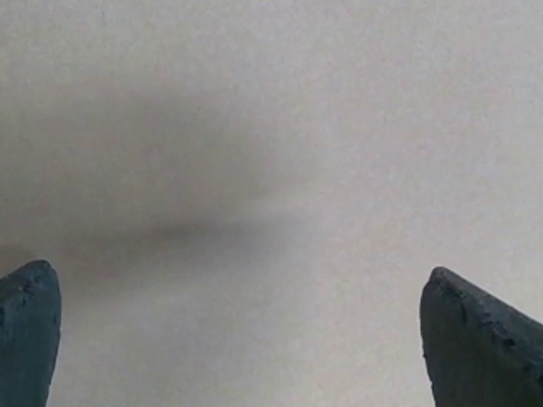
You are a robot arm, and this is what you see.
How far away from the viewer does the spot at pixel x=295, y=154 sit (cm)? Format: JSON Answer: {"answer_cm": 17.9}
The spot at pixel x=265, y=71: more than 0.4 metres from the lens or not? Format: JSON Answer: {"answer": false}
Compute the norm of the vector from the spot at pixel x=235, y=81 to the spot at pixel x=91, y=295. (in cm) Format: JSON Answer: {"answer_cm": 5.9}
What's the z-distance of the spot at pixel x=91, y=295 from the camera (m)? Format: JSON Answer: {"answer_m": 0.163}
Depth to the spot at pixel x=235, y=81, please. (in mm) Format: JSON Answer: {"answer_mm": 165}
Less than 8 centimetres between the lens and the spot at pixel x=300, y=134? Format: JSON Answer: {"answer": false}
